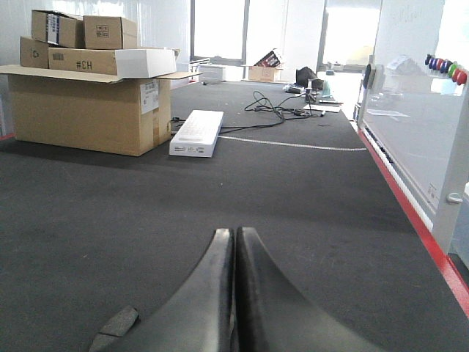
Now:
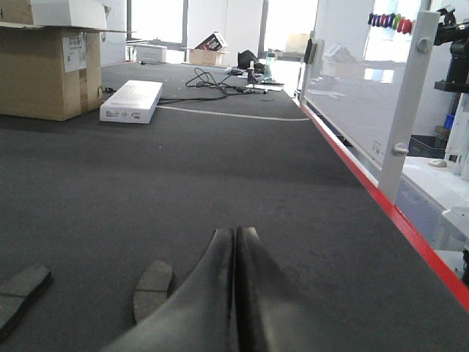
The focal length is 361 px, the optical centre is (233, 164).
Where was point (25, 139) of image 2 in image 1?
[109, 177]
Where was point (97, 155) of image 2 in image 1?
[168, 193]
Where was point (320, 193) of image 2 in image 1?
[372, 239]
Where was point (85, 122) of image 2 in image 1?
[157, 156]
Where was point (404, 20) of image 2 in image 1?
[460, 70]
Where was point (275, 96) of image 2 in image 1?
[333, 119]
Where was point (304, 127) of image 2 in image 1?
[361, 158]
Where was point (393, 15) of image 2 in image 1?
[449, 62]
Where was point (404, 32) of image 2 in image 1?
[458, 83]
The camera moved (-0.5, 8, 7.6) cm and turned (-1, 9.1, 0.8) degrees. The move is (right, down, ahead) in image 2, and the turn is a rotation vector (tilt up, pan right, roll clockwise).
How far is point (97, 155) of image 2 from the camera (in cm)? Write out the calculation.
Same point in image 1: (168, 193)
Lens distortion: small
Without the rotation = (168, 193) rotated by (1, -9.1, -0.8) degrees = (107, 189)
Disparity in y = 189 − 155 = 34 px
Pixels from centre = 189 − 164 = 25 px
Depth = (focal length × move down − pixels from centre × move ahead) ÷ disparity = (361 × 8 − 25 × 7.6) ÷ 34 = (2888 − 190) ÷ 34 = 2698 ÷ 34 = 79.4 cm
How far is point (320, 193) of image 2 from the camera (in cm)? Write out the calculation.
Same point in image 1: (372, 239)
Lens distortion: small
Without the rotation = (372, 239) rotated by (1, -9.1, -0.8) degrees = (310, 228)
Disparity in y = 228 − 193 = 35 px
Pixels from centre = 228 − 164 = 64 px
Depth = (focal length × move down − pixels from centre × move ahead) ÷ disparity = (361 × 8 − 64 × 7.6) ÷ 35 = (2888 − 486.4) ÷ 35 = 2401.6 ÷ 35 = 68.6 cm
